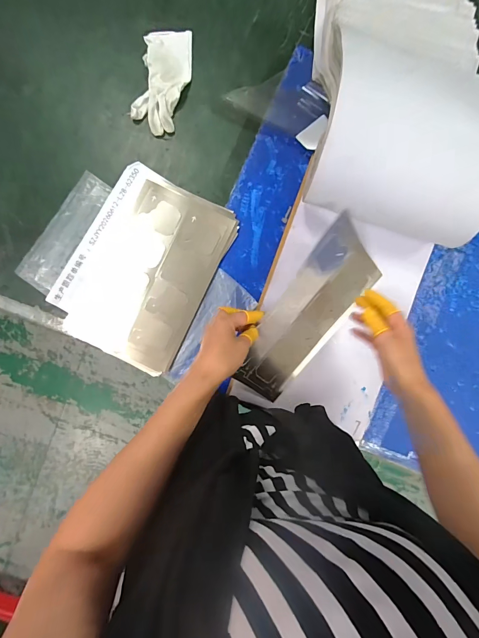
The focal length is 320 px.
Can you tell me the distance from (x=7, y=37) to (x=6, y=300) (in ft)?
1.49

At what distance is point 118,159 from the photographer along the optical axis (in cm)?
56.6

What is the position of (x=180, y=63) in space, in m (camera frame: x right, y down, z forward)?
(-0.104, -0.446, 0.559)

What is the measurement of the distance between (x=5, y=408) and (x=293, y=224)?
144.5 centimetres

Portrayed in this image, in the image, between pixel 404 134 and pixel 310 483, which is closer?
pixel 310 483

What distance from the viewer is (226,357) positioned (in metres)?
0.39

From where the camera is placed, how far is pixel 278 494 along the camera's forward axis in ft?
0.96

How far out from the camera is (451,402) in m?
0.61

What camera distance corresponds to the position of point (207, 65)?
0.56 metres

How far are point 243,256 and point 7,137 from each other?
465 millimetres

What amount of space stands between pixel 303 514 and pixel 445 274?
524mm

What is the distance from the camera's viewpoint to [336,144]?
422mm

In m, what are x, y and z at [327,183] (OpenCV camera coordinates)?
(0.125, -0.193, 0.455)

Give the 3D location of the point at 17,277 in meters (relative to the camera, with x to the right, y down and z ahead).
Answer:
(-0.393, -0.075, 0.567)

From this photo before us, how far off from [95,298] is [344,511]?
0.51 m

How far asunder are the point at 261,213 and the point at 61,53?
17.34 inches

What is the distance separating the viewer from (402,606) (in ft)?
0.53

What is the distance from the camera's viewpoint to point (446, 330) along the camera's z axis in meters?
0.60

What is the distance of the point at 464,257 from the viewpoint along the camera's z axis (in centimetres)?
59.7

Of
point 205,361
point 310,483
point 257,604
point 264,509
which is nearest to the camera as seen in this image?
point 257,604

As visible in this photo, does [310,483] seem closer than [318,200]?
Yes

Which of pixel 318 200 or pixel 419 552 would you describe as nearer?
pixel 419 552

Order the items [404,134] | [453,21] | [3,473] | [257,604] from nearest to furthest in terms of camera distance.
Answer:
[257,604] < [404,134] < [453,21] < [3,473]
